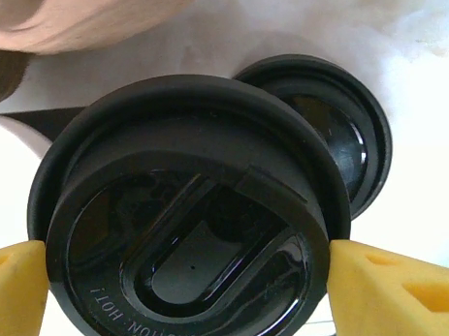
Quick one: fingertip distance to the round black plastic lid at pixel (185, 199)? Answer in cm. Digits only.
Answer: 1.8
